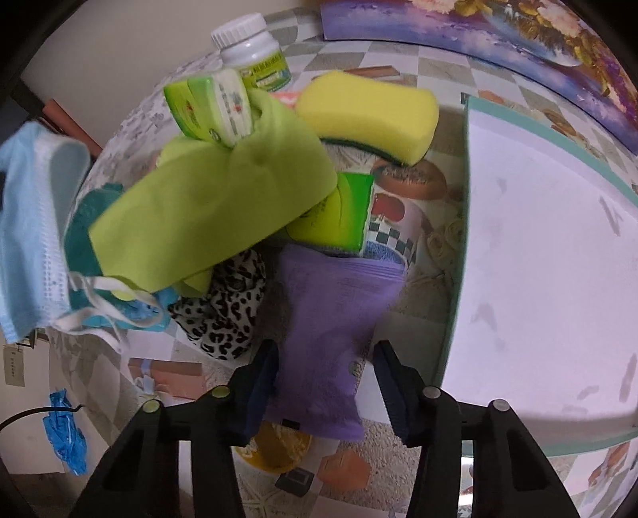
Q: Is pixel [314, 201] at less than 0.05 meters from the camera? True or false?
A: false
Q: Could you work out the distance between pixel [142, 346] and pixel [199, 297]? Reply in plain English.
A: The straight-line distance between pixel [142, 346] and pixel [199, 297] is 0.108 meters.
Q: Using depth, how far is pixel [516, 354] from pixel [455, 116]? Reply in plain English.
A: A straight line from pixel [516, 354] to pixel [455, 116] would be 0.194 meters long.
